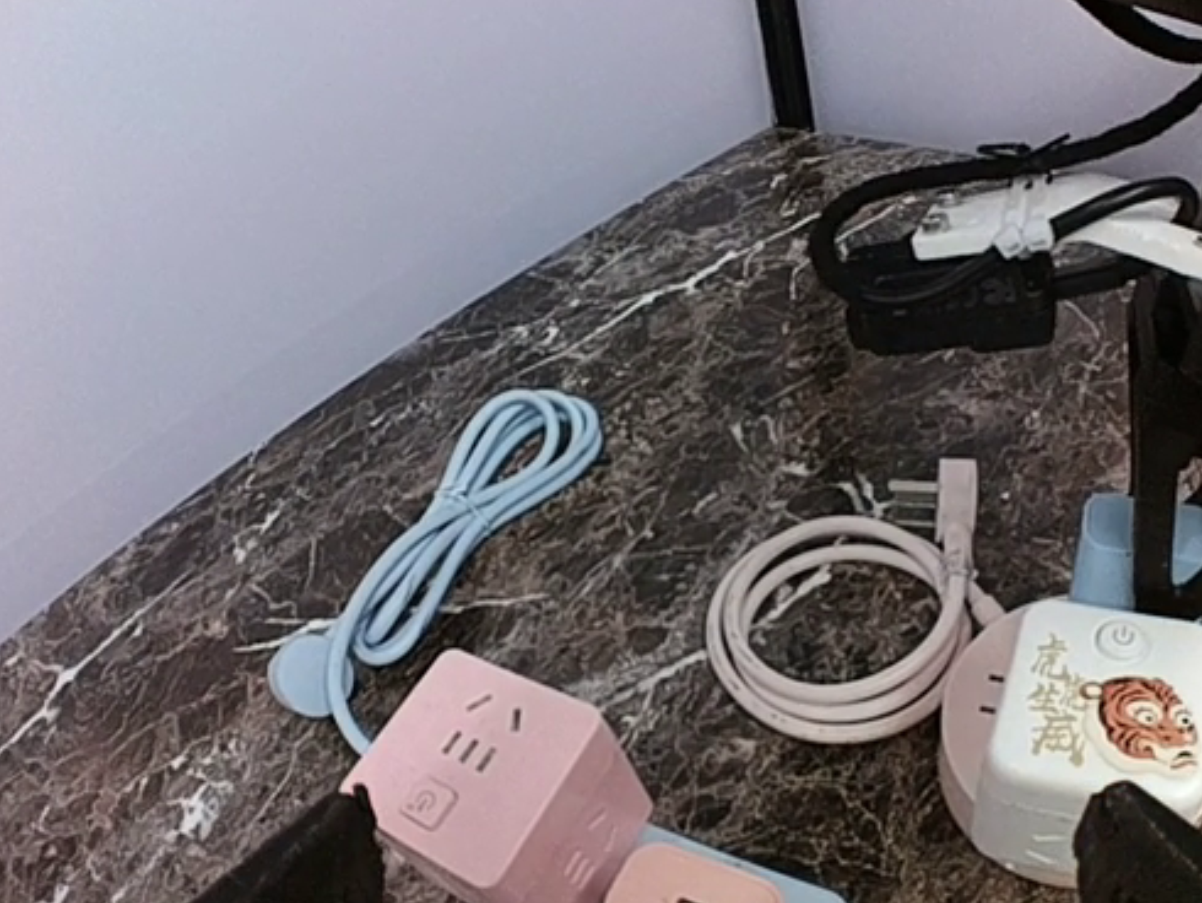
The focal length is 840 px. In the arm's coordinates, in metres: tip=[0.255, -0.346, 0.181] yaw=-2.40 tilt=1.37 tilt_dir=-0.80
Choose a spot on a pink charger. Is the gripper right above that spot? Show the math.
Pink charger: pixel (504, 786)
Going straight down, the gripper lands: below the image
Offset right in the image ≈ -0.074 m
Offset up in the image ≈ 0.058 m
Image right, in the arm's axes = (cos(yaw), sin(yaw)) = (cos(-2.40), sin(-2.40)) = (-0.737, -0.675)
Image up, in the arm's axes = (-sin(yaw), cos(yaw)) = (0.675, -0.737)
Move = offset right × image right + offset up × image up = -0.074 × (-0.737, -0.675) + 0.058 × (0.675, -0.737) = (0.094, 0.007) m
New position = tip + move = (0.255, -0.346) + (0.094, 0.007) = (0.349, -0.339) m
Distance to move = √(0.094² + 0.007²) = 0.094 m
Lined up (within 0.02 m)? 0.094 ≥ 0.02, so no
